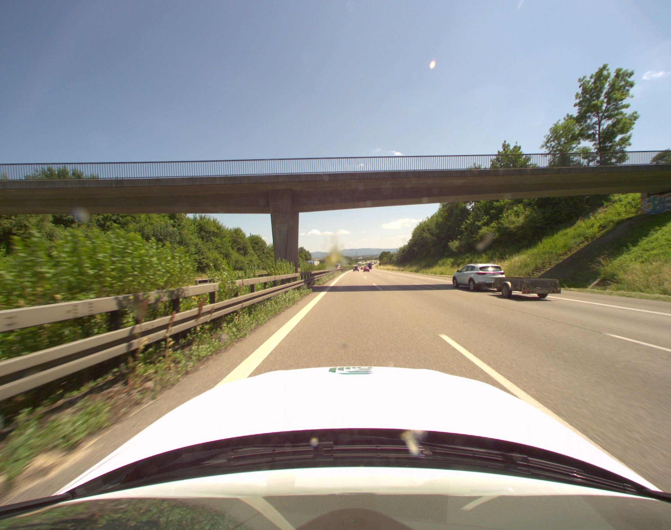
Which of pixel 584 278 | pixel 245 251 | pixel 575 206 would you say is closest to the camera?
pixel 584 278

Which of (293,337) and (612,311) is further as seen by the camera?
(612,311)

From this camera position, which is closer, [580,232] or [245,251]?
[580,232]

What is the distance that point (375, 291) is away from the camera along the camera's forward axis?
16.4 metres

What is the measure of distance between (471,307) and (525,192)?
14.6 meters

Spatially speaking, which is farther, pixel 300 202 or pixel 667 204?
pixel 667 204

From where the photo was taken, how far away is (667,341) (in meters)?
5.00

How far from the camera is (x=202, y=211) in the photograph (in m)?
18.7

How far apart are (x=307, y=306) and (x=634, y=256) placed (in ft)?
69.9

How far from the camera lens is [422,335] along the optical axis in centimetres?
585

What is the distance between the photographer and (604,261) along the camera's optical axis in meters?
18.9

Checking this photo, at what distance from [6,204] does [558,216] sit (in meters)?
48.5

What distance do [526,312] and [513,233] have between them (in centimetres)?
2989

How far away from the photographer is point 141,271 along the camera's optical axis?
13.5ft

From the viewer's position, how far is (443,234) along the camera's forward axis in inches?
2401

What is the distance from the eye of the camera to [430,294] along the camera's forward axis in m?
14.5

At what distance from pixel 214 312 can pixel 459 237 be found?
180 ft

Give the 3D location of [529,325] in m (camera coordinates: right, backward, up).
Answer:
(4.93, -6.66, -1.51)

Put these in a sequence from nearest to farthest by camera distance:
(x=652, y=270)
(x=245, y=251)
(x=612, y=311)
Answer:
(x=612, y=311)
(x=652, y=270)
(x=245, y=251)

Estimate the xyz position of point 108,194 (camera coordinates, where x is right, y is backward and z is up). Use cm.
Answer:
(-1384, -1712, 423)

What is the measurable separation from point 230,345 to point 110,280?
7.17 ft

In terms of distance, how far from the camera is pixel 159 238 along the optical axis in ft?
121

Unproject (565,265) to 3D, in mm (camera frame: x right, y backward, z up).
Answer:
(19109, -21583, -83)
